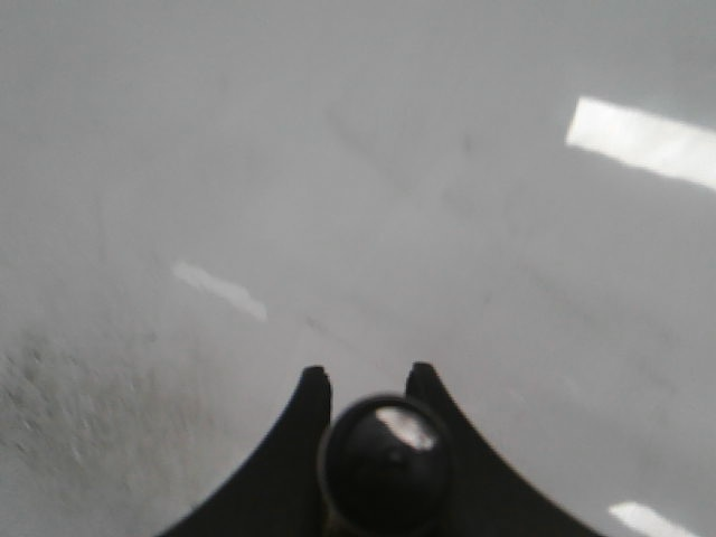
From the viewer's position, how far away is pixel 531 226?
0.230 m

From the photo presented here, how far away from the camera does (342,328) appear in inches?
9.68

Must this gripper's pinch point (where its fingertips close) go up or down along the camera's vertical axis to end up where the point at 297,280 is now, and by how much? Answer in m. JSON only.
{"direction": "up", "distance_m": 0.021}

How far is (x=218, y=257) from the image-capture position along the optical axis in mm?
272

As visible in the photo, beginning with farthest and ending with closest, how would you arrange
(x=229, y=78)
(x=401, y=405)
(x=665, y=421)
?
(x=229, y=78) > (x=665, y=421) > (x=401, y=405)

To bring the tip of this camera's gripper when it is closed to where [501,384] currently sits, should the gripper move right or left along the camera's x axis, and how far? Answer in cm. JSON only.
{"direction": "right", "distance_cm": 5.6}

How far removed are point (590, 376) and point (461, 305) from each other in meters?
0.056

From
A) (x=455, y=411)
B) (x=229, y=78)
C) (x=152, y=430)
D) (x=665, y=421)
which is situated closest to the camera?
(x=455, y=411)

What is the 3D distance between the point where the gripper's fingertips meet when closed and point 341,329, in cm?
12.9

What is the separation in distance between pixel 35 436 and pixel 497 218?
9.93 inches

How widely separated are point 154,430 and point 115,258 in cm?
9.1

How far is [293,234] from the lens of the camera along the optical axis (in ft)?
0.860

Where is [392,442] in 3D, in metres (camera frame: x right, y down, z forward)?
(0.004, 0.023, 0.069)

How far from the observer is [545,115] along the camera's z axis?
238mm

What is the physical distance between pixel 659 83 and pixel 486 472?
21.0cm

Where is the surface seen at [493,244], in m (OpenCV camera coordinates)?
(0.056, -0.005, 0.234)

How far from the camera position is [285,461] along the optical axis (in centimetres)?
7.8

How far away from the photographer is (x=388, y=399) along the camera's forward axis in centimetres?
7.2

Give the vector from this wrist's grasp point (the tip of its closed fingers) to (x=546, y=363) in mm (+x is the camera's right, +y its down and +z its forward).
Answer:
(72, 10, 101)

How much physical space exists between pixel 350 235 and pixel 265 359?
0.070 metres

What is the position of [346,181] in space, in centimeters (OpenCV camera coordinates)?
(-0.8, -3.6, 26.0)

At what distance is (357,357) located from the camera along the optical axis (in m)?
0.241

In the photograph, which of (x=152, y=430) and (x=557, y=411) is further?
(x=152, y=430)

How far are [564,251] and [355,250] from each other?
9.0 cm

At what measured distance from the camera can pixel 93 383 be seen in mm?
277

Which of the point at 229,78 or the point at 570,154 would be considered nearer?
the point at 570,154

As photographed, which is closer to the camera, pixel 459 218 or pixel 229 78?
pixel 459 218
